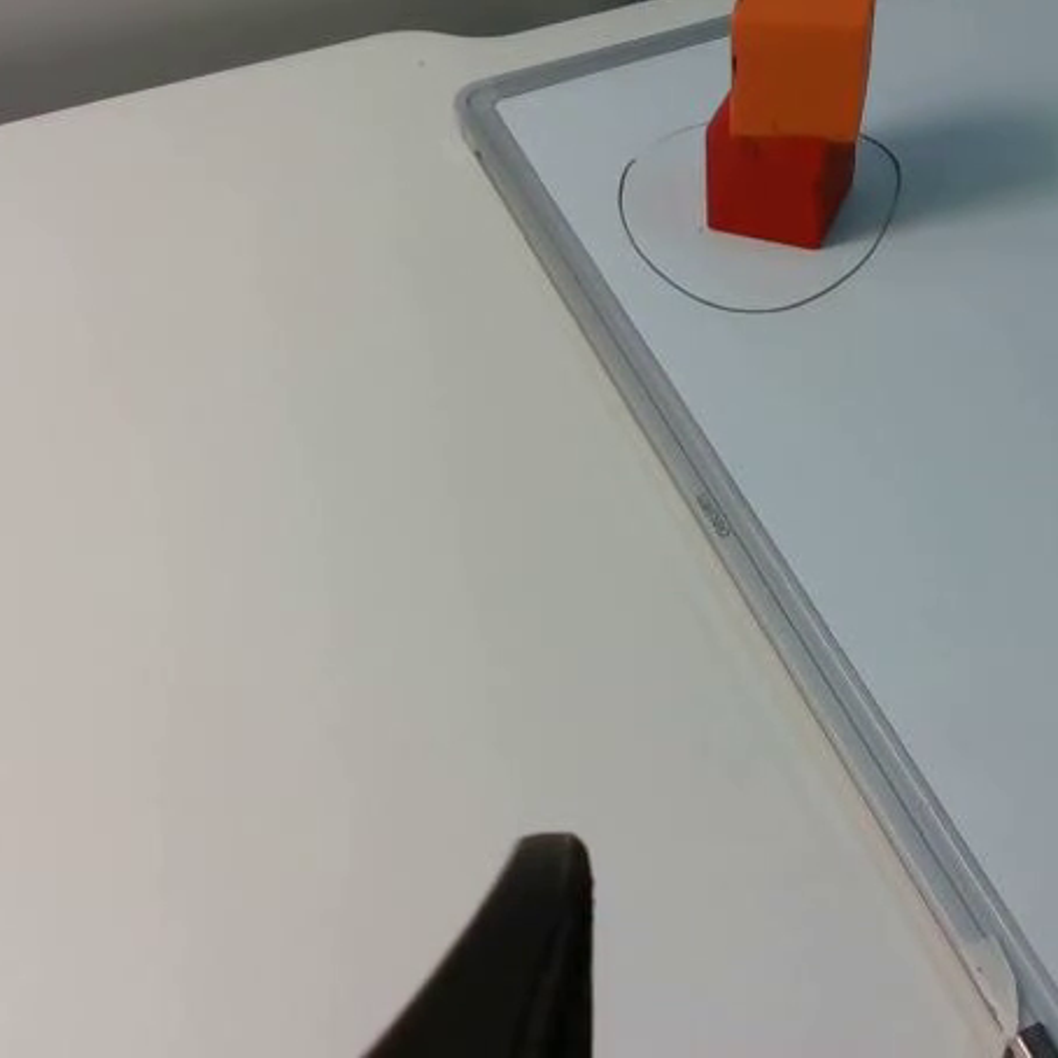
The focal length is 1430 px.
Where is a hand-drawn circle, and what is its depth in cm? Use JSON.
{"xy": [723, 271], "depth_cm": 59.3}
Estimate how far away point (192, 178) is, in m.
0.660
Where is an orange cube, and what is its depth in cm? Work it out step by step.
Location: (805, 8)
Edges: (733, 43), (871, 50)
Size in the image = √((871 − 733)² + (50 − 43)²) = 138 px
True size ≈ 5.1 cm
Depth = focal length × true size ÷ size in the image = 1430 × 5.1 ÷ 138 = 52.8 cm
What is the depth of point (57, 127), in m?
0.691
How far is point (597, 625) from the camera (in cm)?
48.0
